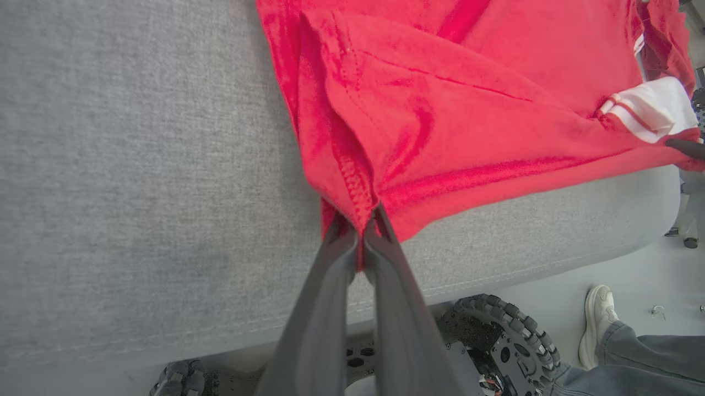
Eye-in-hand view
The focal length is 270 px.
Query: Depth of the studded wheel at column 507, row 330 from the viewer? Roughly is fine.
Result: 16 inches, roughly.
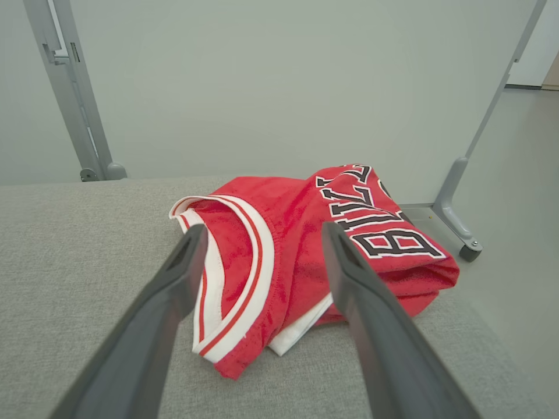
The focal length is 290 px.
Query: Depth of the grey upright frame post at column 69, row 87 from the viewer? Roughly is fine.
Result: 20 inches, roughly.
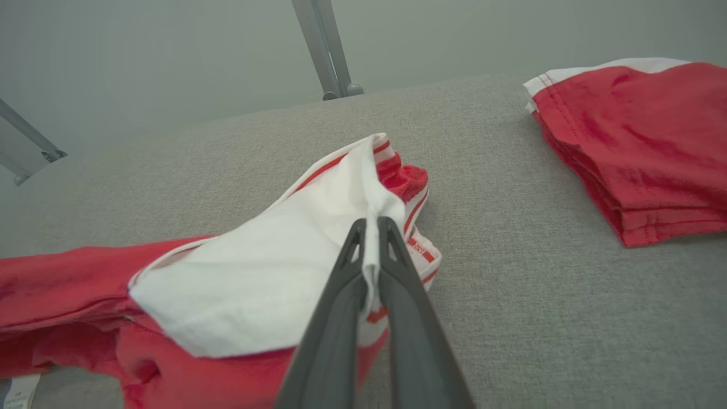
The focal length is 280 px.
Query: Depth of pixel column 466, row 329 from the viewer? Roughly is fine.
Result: 6 inches, roughly.
